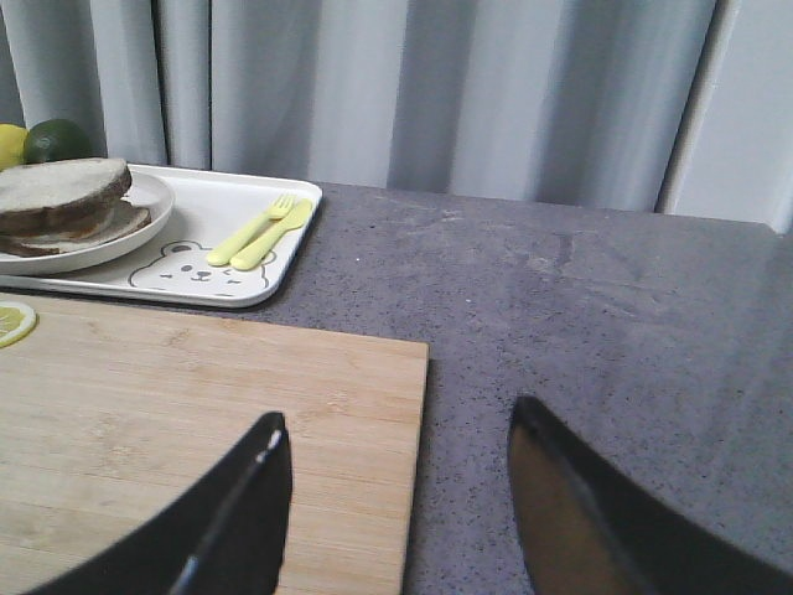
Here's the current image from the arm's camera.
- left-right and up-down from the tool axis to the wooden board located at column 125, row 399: left: 163 mm, down: 122 mm
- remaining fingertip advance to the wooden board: 219 mm
